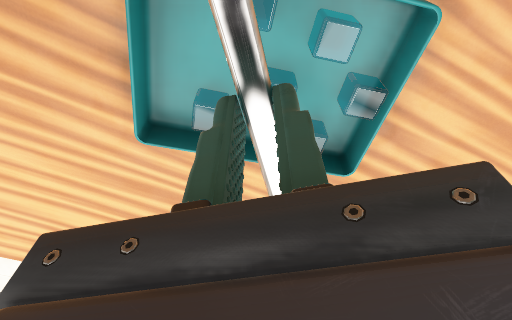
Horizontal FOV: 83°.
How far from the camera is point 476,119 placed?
0.274m

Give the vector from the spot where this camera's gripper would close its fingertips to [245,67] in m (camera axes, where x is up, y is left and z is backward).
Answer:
(0.015, 0.006, 0.016)

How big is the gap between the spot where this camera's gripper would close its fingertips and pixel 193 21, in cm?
11.3

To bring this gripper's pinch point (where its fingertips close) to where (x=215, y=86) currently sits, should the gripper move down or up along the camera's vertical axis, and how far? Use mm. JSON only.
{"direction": "up", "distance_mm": 36}

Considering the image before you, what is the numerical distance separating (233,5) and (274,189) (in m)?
0.108

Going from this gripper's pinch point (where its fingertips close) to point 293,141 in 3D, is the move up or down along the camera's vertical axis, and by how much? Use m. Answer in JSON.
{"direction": "down", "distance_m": 0.021}

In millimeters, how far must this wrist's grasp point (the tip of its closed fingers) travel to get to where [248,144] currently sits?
129

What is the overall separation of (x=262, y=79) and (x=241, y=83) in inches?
0.40

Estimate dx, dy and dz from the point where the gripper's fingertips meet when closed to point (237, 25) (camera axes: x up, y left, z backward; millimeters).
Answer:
(29, 9, 27)

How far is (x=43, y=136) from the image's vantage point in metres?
0.289

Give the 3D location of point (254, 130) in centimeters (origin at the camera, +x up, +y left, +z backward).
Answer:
(1.6, 0.1, -15.6)

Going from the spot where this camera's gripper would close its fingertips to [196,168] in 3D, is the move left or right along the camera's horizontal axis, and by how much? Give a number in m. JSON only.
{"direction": "left", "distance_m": 0.023}

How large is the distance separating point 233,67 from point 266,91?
0.020 m

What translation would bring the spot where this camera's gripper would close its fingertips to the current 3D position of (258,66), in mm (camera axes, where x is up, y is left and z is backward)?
(16, 0, 16)

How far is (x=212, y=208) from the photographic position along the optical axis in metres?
0.070

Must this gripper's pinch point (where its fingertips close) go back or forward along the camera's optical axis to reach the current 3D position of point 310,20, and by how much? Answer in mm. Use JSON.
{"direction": "forward", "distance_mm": 67}

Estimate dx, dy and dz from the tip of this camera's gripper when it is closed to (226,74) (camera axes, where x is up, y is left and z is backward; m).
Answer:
(0.044, 0.026, -0.094)

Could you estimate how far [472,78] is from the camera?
9.79 inches

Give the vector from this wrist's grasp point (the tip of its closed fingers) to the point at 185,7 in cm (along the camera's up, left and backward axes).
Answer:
(8.4, 5.3, -6.1)

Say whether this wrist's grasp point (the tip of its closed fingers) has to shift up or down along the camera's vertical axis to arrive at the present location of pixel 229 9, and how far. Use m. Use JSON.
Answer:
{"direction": "up", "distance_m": 0.034}
